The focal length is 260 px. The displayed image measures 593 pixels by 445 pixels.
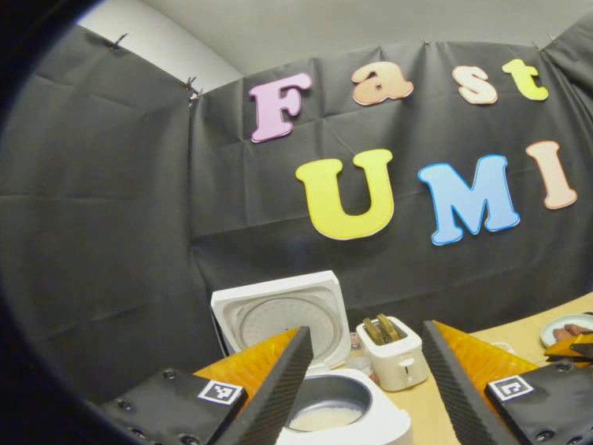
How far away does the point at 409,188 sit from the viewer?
2.720 feet

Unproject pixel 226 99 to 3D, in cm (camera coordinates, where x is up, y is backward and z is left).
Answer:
(68.4, -111.0, 39.7)

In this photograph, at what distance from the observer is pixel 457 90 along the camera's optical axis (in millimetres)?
746

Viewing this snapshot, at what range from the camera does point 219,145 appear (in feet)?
3.56

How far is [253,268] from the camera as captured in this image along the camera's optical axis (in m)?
0.97

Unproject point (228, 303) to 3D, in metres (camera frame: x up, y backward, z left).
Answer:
(-0.171, -0.446, 0.136)

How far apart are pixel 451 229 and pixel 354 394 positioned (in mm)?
693

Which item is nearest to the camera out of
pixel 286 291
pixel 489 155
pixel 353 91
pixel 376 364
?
pixel 286 291

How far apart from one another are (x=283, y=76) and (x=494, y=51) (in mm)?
1076

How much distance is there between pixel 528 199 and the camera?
0.64m

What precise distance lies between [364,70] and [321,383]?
128.6 cm

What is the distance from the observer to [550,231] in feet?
1.95

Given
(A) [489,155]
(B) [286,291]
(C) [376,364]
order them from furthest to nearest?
(A) [489,155] → (C) [376,364] → (B) [286,291]

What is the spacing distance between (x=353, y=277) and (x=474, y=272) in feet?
1.49

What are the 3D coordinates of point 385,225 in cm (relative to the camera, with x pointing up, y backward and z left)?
(-1.4, -85.0, -31.4)

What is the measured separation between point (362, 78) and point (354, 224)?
2.358 ft

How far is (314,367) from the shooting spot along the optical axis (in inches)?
20.41

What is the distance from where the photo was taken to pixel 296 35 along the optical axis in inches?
69.74

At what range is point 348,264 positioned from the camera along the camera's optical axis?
0.89m

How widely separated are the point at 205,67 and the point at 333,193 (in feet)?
6.62

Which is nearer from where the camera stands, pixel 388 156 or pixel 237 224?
pixel 388 156

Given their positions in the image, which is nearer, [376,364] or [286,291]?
[286,291]

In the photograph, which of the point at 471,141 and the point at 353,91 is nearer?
the point at 471,141
